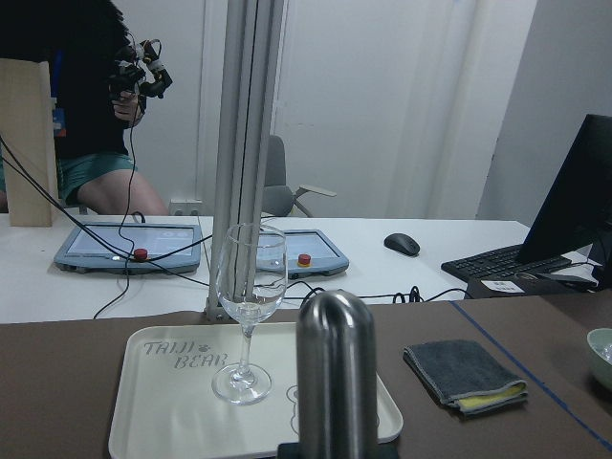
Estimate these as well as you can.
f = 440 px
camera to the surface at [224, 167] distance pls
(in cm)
I'd estimate 56.9 cm.
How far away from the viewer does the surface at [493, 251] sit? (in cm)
133.0 cm from the camera.
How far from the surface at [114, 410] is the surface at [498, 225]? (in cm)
About 149.1 cm.
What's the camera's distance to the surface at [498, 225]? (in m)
Depth: 1.633 m.
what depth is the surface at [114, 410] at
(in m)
About 0.469 m from the camera.
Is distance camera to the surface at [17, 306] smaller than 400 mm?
Nope
